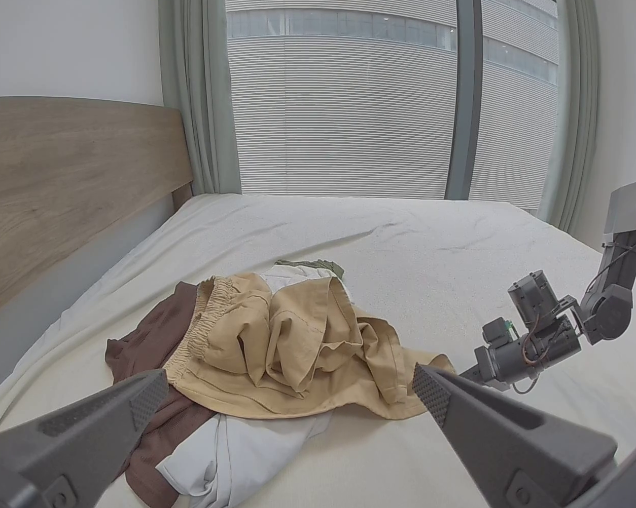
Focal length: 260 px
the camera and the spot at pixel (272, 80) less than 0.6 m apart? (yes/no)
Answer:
No.
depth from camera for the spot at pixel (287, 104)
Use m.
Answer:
1.31 m.
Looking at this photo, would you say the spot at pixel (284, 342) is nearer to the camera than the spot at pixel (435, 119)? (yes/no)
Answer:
Yes.
